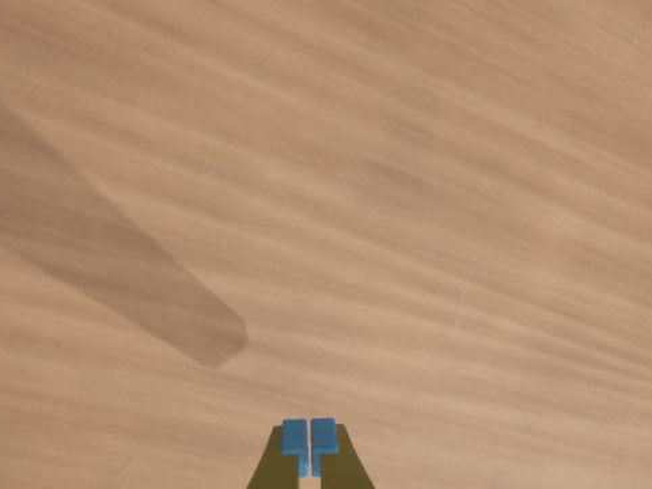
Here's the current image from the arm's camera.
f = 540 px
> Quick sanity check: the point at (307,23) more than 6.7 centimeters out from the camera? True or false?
True
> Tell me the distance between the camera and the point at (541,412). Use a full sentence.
Along the camera's viewing axis, the point at (541,412) is 18.0 centimeters out.
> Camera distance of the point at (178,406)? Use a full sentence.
As far as I can tell, the point at (178,406) is 14.3 centimeters from the camera.
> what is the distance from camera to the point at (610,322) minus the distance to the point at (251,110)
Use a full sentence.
The depth offset of the point at (610,322) relative to the point at (251,110) is 4.5 centimeters.
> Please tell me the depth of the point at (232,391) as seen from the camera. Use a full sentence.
As far as I can tell, the point at (232,391) is 14.7 centimeters from the camera.
